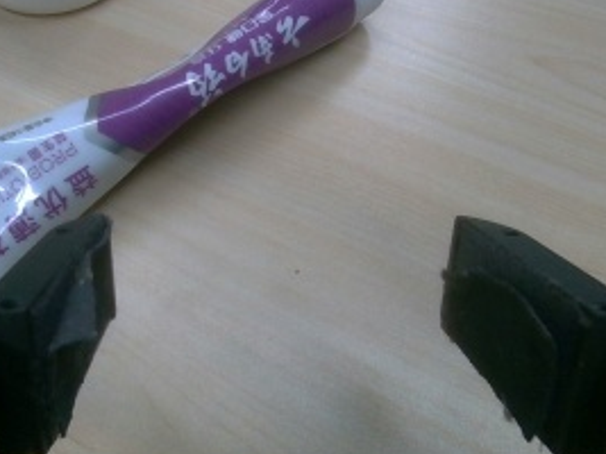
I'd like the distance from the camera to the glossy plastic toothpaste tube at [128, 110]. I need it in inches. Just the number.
5.5
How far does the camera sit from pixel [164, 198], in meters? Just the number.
0.160
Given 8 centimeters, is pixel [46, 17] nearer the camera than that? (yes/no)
No
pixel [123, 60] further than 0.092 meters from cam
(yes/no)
Yes
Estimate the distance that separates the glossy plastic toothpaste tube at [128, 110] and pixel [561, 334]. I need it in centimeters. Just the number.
11.9
